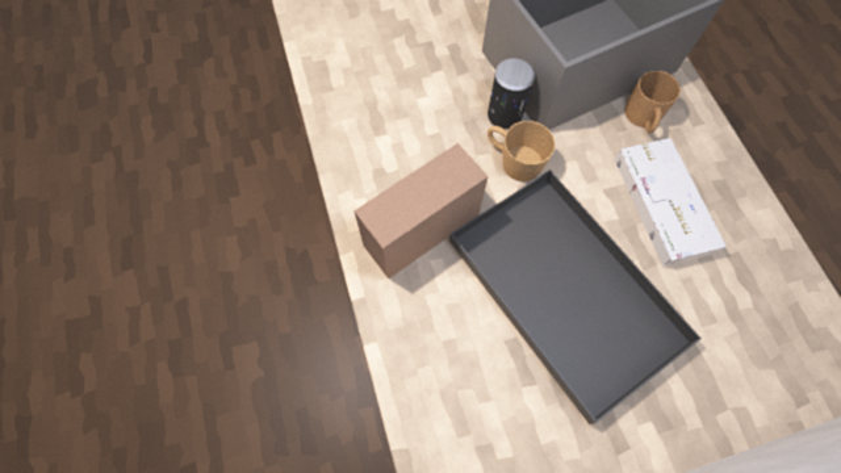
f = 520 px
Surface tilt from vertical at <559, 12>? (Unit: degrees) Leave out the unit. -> 1
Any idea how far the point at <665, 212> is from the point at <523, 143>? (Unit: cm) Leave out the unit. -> 27
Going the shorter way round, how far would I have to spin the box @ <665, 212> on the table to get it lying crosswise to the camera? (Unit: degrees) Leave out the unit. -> 76
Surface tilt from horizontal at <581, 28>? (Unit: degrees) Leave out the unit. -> 0
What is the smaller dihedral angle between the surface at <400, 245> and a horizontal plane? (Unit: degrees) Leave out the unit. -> 89
